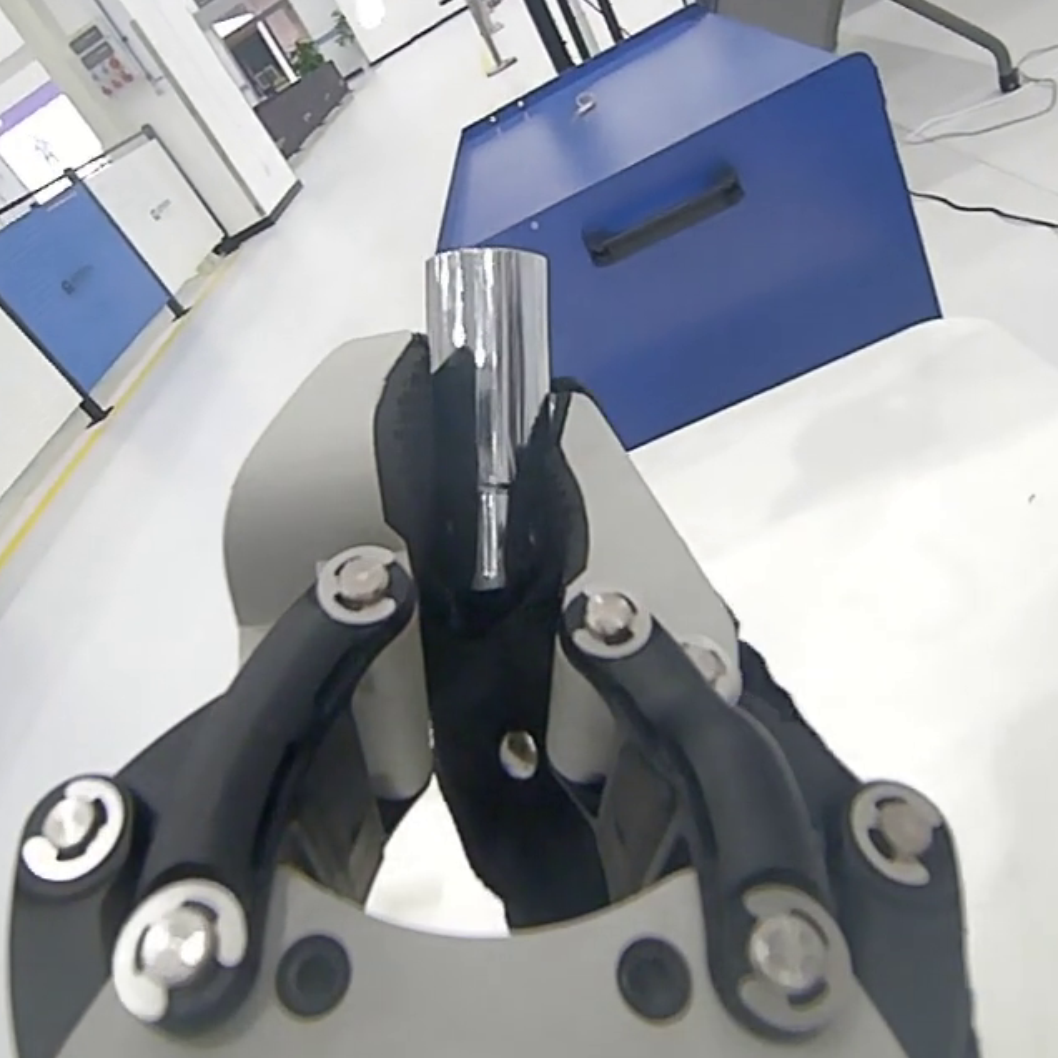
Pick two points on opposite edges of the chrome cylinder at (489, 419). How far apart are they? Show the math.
Real size ≈ 5.2 cm
Edge pixels: (484, 247), (495, 590)
Apparent size = √((495 - 484)² + (590 - 247)²) = 343 px
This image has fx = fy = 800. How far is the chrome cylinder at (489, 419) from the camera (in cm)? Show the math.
Depth = focal length × real size / apparent size = 800 × 5.2 / 343 = 12.1 cm
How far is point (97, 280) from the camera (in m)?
4.821
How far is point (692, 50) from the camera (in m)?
0.993
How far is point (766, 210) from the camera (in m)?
0.686
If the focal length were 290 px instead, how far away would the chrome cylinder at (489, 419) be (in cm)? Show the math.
Depth = focal length × real size / apparent size = 290 × 5.2 / 343 = 4.4 cm
